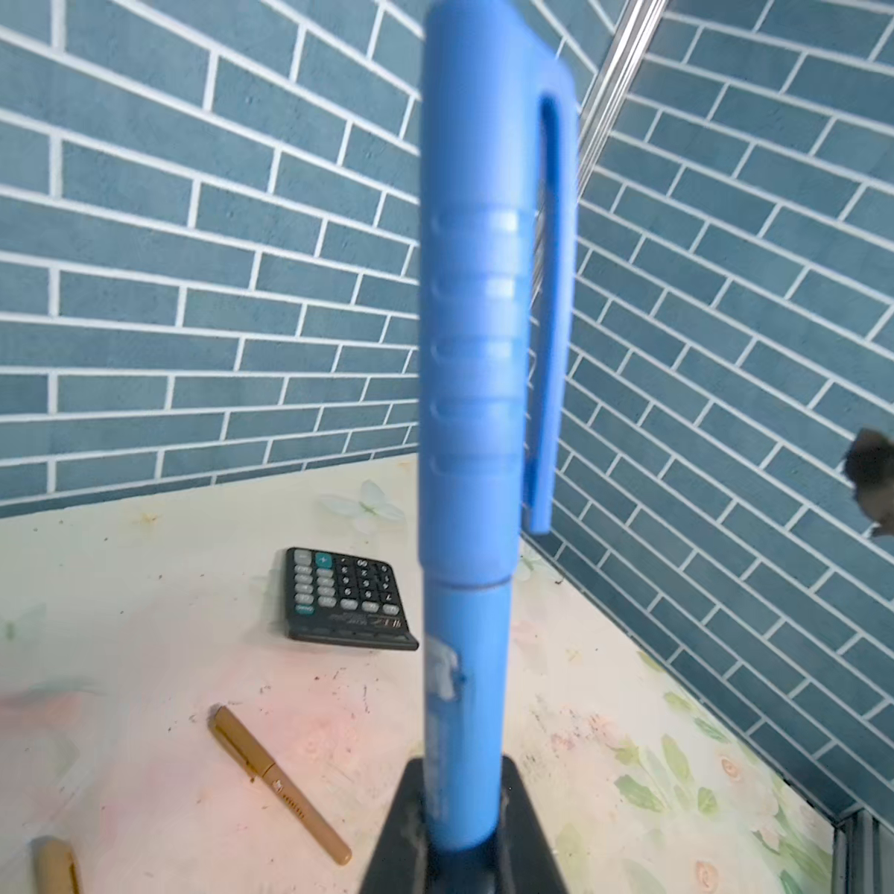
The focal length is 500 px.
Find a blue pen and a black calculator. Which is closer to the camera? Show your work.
Blue pen: at (498, 125), depth ≈ 4.8 cm
Black calculator: at (343, 597), depth ≈ 49.7 cm
Comparison: 4.8 < 49.7
Answer: blue pen
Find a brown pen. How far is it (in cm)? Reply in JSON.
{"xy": [229, 731], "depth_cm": 37.1}
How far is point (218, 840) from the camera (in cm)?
32.6
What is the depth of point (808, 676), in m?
0.63
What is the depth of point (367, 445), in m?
0.75
